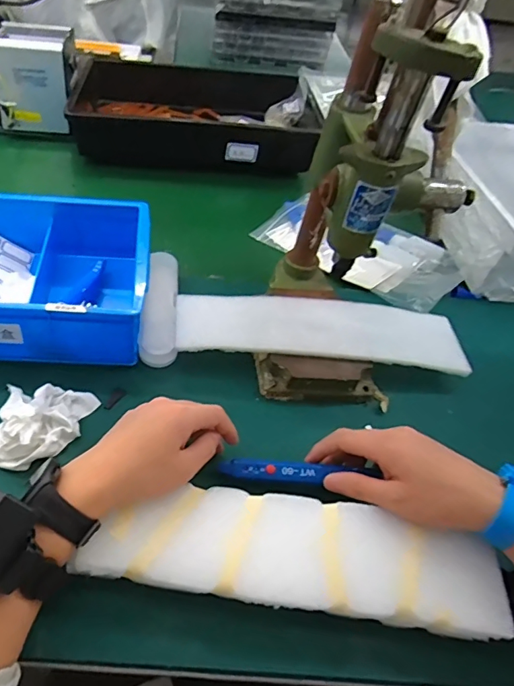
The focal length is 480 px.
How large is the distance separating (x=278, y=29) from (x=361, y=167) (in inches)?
35.82

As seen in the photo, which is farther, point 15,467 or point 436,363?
point 436,363

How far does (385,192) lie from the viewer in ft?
1.378

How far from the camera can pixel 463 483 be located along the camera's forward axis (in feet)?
1.288

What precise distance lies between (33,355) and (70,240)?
6.64 inches

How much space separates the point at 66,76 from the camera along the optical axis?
0.770m

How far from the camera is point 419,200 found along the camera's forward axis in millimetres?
454

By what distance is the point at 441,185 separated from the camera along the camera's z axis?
1.505ft

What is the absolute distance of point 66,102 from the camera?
0.765 m

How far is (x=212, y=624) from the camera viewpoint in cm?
35.9

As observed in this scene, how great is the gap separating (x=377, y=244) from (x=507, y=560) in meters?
0.457

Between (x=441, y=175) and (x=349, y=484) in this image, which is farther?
(x=441, y=175)

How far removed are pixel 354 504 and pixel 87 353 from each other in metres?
0.298

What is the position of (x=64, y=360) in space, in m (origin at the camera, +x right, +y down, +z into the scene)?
(-0.210, 0.020, 0.485)

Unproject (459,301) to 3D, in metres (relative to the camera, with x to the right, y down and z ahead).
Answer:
(0.250, -0.051, 0.671)

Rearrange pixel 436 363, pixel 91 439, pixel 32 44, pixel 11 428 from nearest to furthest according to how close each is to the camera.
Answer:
pixel 11 428 < pixel 91 439 < pixel 436 363 < pixel 32 44

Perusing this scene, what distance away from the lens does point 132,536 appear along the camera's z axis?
359mm

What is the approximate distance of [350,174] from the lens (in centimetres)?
42.6

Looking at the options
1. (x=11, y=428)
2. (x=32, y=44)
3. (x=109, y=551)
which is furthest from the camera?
(x=32, y=44)

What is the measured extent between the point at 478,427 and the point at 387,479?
0.199 meters

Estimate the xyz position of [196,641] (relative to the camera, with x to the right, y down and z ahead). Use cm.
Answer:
(-4.8, 22.7, 35.1)

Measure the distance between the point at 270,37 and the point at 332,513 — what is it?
111.6cm

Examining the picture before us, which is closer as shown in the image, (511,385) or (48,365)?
(48,365)
